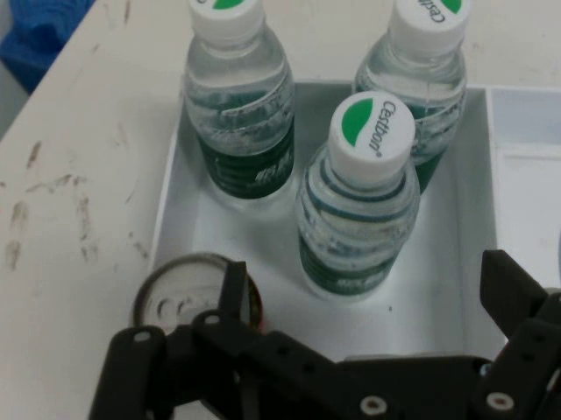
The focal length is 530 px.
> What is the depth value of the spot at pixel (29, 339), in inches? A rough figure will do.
14
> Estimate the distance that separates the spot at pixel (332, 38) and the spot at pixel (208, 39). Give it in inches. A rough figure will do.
9
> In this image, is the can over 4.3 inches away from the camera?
yes
